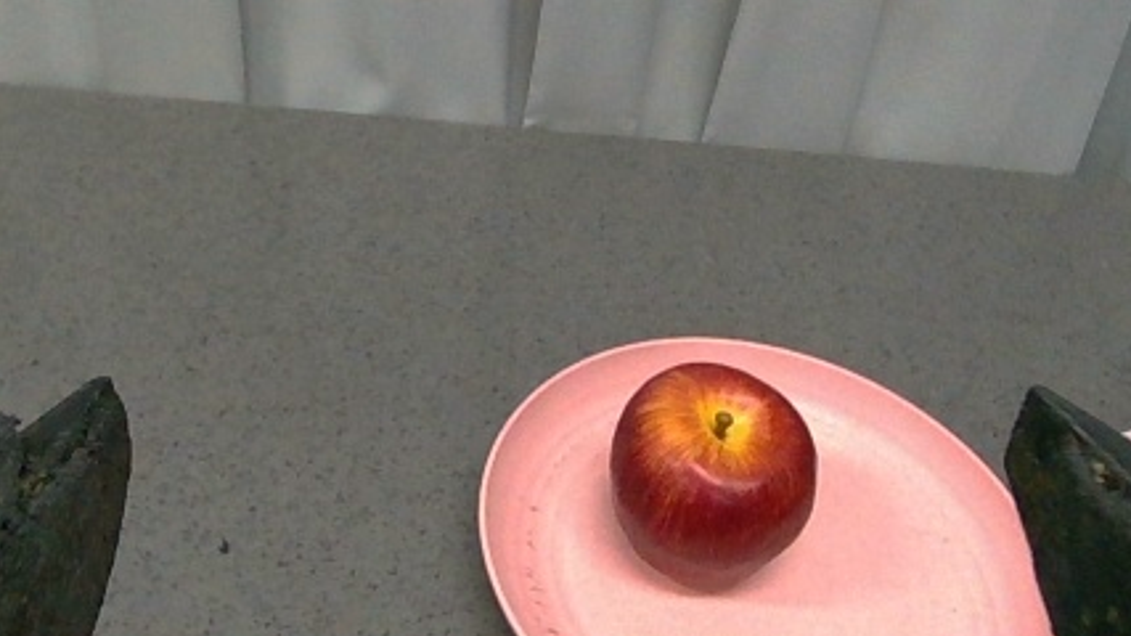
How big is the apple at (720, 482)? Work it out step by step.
Physical span ~ 7.9 cm
Opposite edges: (619, 415), (798, 534)
Apparent span = sqrt((798 - 619)**2 + (534 - 415)**2) = 215 px
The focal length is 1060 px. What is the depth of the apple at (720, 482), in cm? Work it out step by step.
Depth = focal length * physical span / apparent span = 1060 * 7.9 / 215 = 38.9 cm
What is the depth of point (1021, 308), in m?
0.608
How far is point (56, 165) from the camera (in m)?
0.681
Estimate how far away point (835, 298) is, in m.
0.605
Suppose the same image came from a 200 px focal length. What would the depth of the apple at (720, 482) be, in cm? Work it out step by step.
Depth = focal length * physical span / apparent span = 200 * 7.9 / 215 = 7.3 cm
